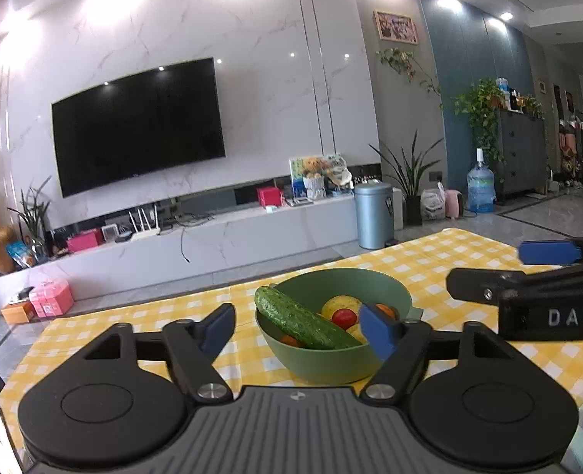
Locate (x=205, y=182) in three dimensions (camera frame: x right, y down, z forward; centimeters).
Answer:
(-58.1, -36.6, 185.0)

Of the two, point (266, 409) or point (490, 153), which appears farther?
point (490, 153)

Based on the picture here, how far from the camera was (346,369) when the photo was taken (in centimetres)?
27.1

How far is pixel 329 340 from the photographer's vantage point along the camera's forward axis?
283mm

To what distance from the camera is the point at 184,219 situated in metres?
1.848

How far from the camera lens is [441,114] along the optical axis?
2178 mm

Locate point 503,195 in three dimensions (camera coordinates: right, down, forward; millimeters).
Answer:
(2087, -414, 2241)

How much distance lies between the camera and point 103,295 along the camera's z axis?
1.576 m

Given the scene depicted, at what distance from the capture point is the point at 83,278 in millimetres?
1514

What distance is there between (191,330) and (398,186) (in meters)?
2.322

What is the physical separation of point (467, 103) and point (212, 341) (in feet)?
9.416

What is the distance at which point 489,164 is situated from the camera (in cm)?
222.6

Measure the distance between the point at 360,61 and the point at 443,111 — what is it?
91.4 centimetres

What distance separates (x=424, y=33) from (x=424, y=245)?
2469 mm

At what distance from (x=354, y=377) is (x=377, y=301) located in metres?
0.139

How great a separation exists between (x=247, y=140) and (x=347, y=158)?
2.480 feet

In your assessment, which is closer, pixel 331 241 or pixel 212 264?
pixel 212 264

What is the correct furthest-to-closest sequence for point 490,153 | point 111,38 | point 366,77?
point 490,153
point 366,77
point 111,38

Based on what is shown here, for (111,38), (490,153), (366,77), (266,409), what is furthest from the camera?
(490,153)

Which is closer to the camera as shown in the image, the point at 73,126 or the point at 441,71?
the point at 73,126

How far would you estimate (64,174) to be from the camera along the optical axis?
1.464 m

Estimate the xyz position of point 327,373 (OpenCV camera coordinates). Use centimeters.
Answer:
(3.8, 14.3, 27.6)

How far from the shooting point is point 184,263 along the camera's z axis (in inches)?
66.25
